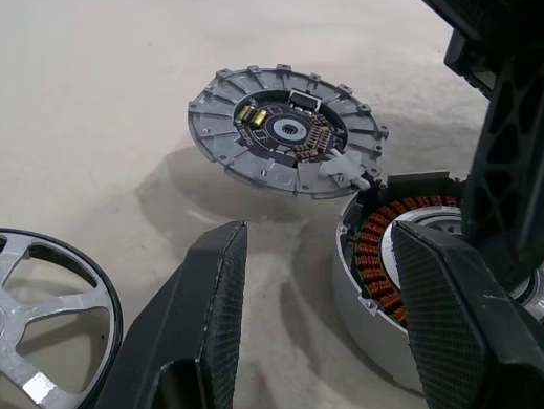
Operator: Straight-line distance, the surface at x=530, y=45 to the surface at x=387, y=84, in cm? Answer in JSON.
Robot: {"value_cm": 19.4}
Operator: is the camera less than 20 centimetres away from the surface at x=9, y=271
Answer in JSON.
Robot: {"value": true}
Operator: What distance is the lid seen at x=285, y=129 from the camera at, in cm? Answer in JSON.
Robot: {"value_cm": 17.9}
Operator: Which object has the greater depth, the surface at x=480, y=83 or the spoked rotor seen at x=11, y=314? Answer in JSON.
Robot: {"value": "surface at x=480, y=83"}
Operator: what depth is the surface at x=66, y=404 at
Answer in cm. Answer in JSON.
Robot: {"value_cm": 10.9}
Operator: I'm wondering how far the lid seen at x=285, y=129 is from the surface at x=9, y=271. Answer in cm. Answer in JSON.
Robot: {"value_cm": 11.4}
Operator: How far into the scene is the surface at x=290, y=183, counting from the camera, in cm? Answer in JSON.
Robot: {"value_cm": 15.2}
